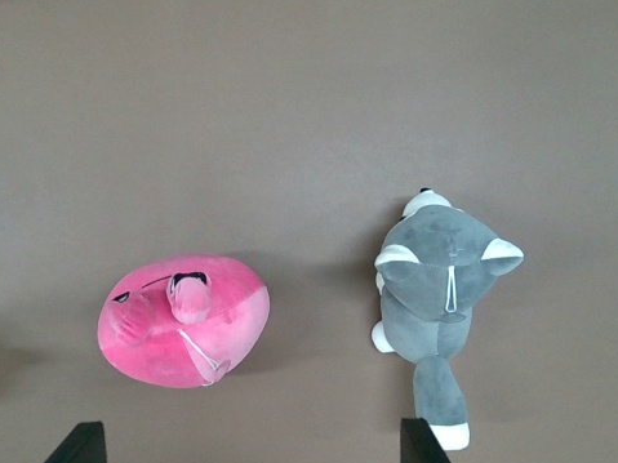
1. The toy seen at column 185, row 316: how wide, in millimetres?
176 millimetres.
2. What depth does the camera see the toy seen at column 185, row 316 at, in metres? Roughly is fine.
0.45 metres.
